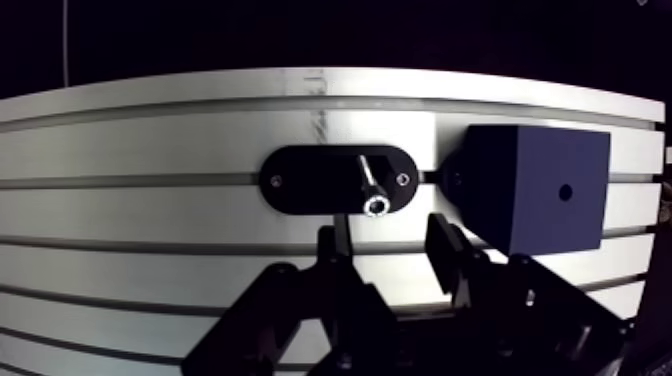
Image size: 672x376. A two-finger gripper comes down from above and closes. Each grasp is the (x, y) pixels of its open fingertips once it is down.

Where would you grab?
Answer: [[520, 252], [528, 114]]

